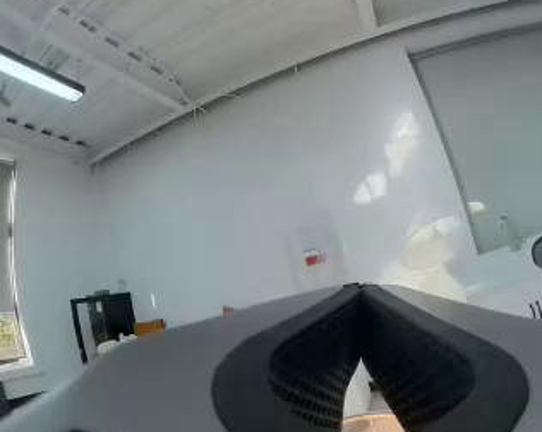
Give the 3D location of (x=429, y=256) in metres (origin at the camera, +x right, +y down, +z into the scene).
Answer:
(1.117, 0.337, 1.649)

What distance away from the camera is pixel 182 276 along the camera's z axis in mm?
2772

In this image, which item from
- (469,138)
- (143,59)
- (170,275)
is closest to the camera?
(469,138)

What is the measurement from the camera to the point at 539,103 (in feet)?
4.184

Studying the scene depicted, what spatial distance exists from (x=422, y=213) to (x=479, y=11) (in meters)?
2.025

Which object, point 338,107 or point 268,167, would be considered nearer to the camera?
point 338,107

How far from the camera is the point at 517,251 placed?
1.302 meters

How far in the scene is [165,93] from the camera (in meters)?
2.440

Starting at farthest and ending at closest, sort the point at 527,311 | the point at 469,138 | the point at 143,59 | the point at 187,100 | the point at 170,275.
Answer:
1. the point at 170,275
2. the point at 187,100
3. the point at 143,59
4. the point at 469,138
5. the point at 527,311

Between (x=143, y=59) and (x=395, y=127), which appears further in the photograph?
(x=143, y=59)

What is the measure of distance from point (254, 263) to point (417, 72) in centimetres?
227.2

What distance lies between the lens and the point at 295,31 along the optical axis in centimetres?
194.2

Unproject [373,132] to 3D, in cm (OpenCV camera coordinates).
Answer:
(79.3, -66.0, 186.7)

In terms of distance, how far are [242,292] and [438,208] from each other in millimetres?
1800

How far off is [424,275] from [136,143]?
356.1cm

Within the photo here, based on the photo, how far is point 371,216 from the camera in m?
1.867

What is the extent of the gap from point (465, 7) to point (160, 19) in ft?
8.477

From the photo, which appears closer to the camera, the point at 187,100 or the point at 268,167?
the point at 268,167

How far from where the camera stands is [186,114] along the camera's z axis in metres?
2.893

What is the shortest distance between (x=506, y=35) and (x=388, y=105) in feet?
4.997

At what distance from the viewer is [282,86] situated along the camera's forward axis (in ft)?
7.555

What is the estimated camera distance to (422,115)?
5.475ft

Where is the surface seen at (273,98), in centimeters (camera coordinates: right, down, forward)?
(-1.8, -110.7, 233.8)
